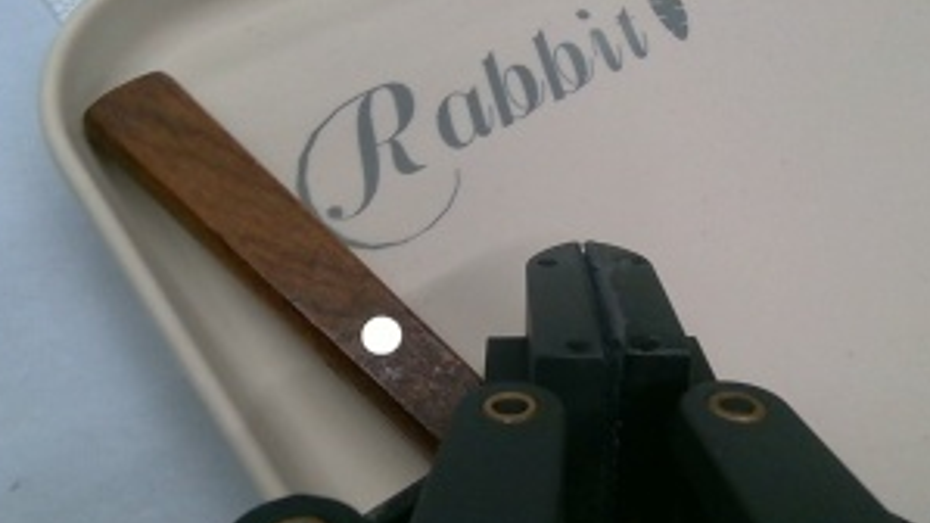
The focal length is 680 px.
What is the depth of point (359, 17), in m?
0.139
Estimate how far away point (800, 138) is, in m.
0.147
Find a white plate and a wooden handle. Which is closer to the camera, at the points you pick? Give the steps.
White plate: at (878, 163), depth ~ 14.8 cm
Wooden handle: at (153, 129), depth ~ 10.7 cm
Depths: 10.7 < 14.8
Answer: wooden handle
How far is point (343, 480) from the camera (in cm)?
10.3
